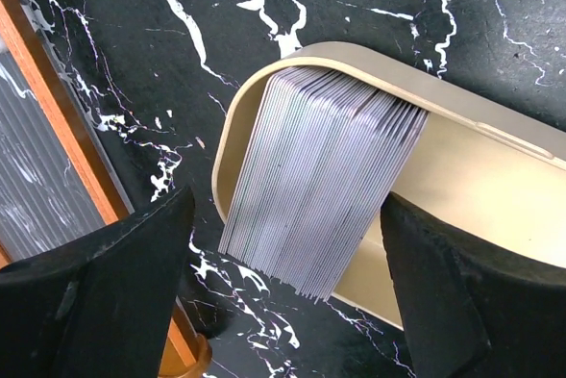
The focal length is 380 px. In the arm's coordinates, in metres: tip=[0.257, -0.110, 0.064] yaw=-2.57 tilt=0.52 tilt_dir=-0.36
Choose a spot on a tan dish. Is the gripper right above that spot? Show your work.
Tan dish: pixel (506, 178)
Spot straight below the gripper: (285, 197)
Gap right in the image ≈ 0.087 m
Gap up in the image ≈ -0.001 m
Image right, in the arm's axes = (cos(yaw), sin(yaw)) = (cos(-2.57), sin(-2.57)) = (-0.841, -0.541)
Image up, in the arm's axes = (-sin(yaw), cos(yaw)) = (0.541, -0.841)
Move = gap right · image right + gap up · image up = 0.087 · (-0.841, -0.541) + (-0.001) · (0.541, -0.841) = (-0.074, -0.046) m
Target = tip + move = (0.257, -0.110) + (-0.074, -0.046) = (0.183, -0.156) m
Length of the move = √((-0.074)² + (-0.046)²) = 0.087 m
Lined up (within 0.02 m)? 0.087 ≥ 0.02, so no
